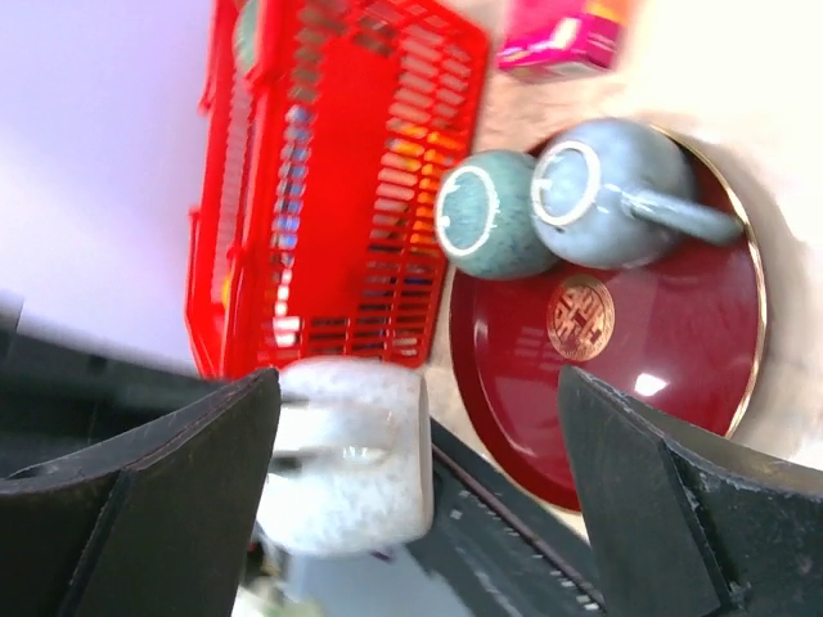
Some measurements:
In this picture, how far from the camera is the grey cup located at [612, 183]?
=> Roughly 291 mm.
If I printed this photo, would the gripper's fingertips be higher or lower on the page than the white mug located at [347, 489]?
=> Higher.
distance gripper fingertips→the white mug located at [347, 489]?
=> Roughly 83 mm.
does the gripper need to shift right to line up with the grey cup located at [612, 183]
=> Yes.
